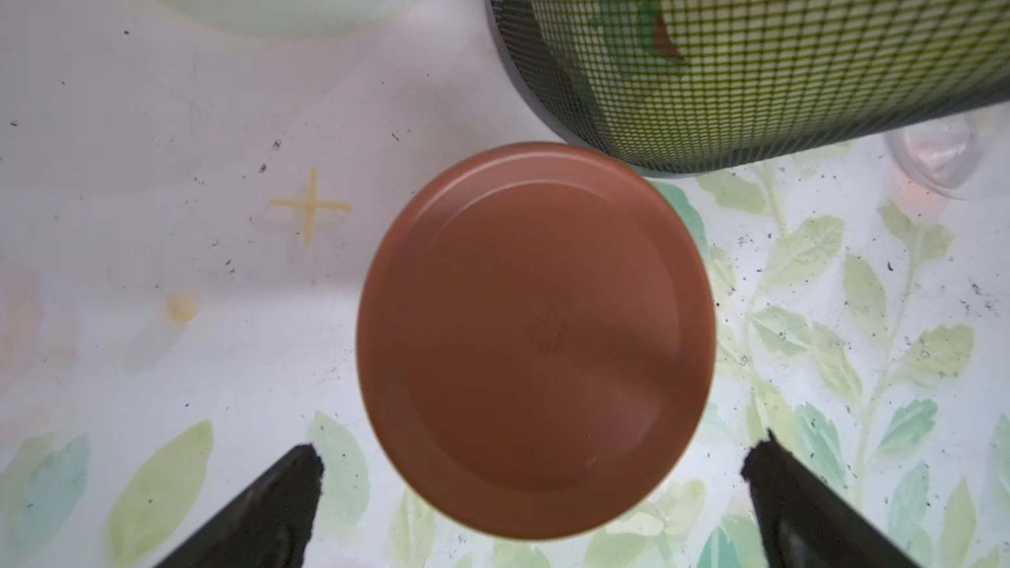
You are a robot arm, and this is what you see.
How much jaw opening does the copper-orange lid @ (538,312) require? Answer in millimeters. 76
